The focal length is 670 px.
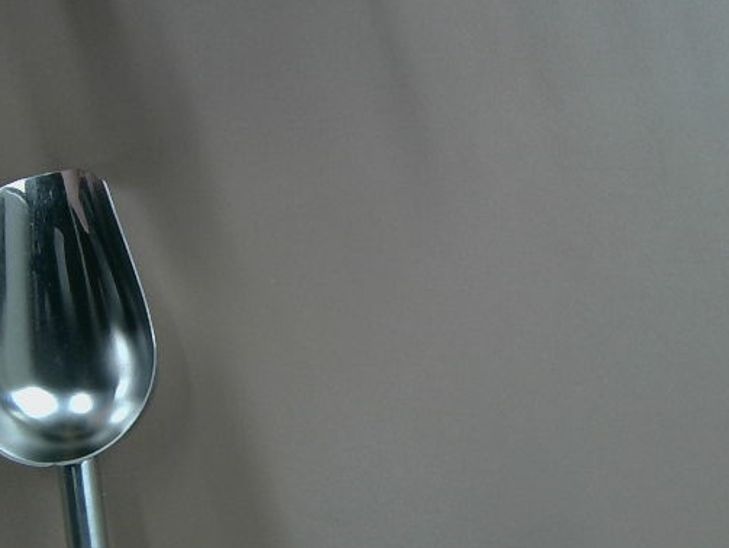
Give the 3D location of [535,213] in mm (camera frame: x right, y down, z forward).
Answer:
(91, -32, 363)

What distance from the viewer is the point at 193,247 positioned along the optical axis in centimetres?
35.7

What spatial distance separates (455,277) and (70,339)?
0.20m

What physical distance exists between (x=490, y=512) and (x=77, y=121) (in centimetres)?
30.8

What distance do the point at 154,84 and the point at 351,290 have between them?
152mm

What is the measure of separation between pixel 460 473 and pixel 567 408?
68 mm

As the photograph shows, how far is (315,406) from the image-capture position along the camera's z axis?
364 mm

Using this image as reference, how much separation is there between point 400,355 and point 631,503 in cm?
15.0

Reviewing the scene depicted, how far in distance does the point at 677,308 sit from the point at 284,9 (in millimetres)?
264

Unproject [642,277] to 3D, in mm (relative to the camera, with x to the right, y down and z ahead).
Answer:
(149, 2, 367)

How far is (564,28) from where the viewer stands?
1.174 feet

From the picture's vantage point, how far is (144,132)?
0.35 meters

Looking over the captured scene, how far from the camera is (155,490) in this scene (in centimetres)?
36.3

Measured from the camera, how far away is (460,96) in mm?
358

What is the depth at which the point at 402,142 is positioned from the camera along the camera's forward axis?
1.175ft

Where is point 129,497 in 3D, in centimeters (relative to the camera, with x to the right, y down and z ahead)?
(-12.9, 12.3, 36.3)

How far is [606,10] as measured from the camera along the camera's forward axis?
1.175 ft

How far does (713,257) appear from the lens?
36.8 cm
